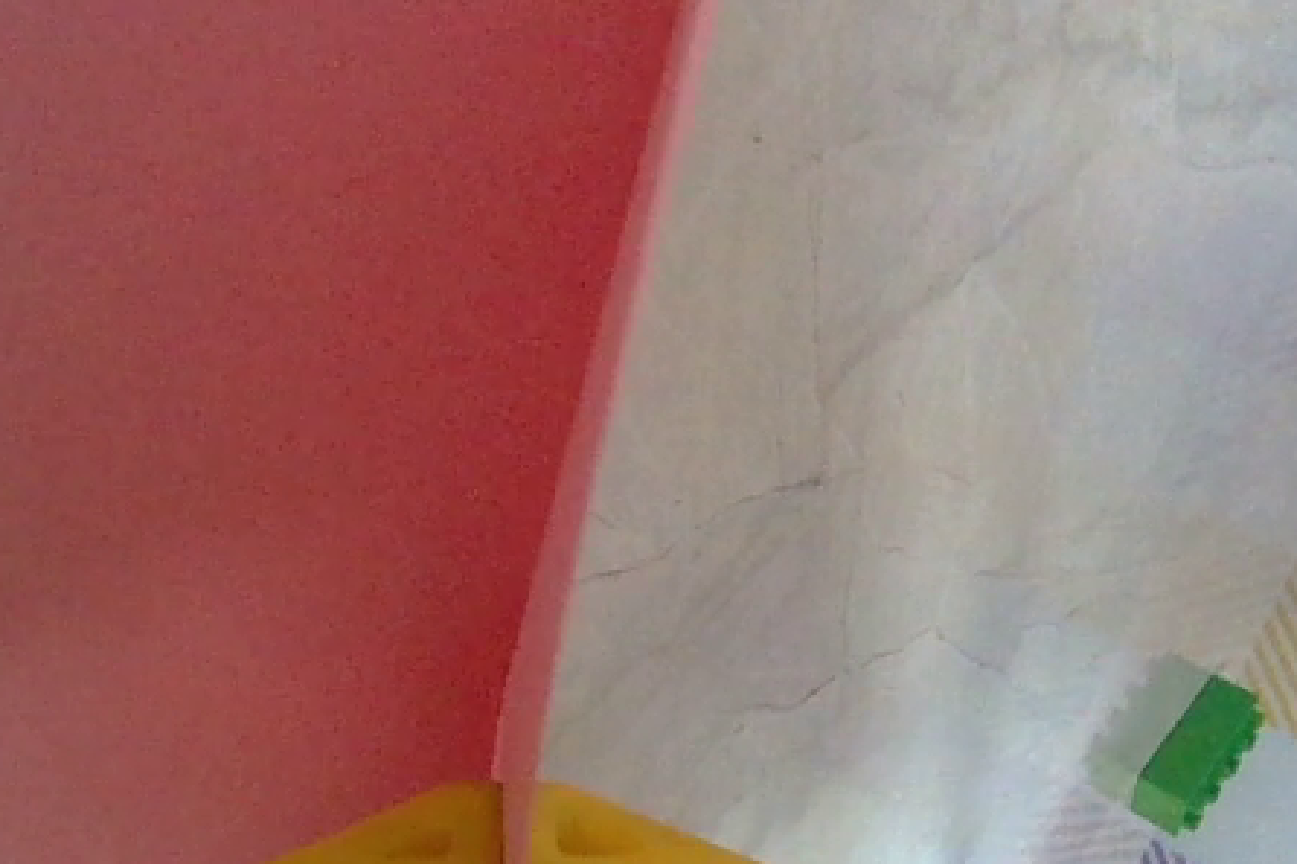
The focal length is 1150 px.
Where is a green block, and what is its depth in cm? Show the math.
Position in the image: (1193, 749)
Opposite edges: (1152, 824), (1244, 689)
Span in pixels = sqrt((1244 - 1152)^2 + (824 - 689)^2) = 163 px
Physical span ≈ 7.0 cm
Depth = focal length * physical span / span in pixels = 1150 * 7.0 / 163 = 49.4 cm
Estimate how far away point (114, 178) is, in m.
0.089
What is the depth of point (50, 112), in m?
0.084
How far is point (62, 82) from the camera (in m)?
0.084
